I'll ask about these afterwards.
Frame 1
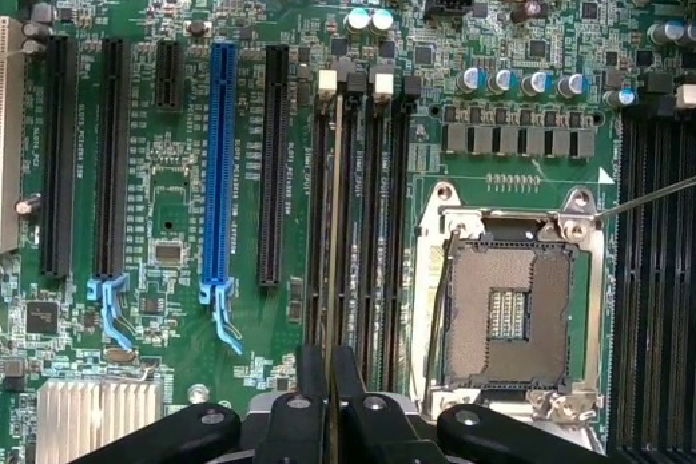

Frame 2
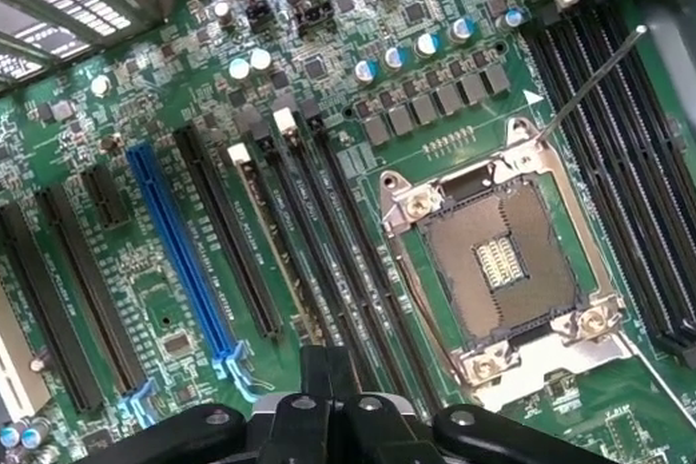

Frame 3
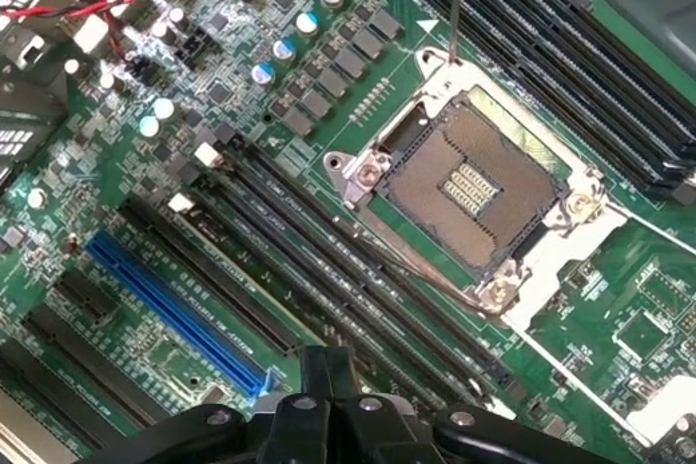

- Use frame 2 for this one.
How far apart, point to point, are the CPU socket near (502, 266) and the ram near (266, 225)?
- 9.8 cm
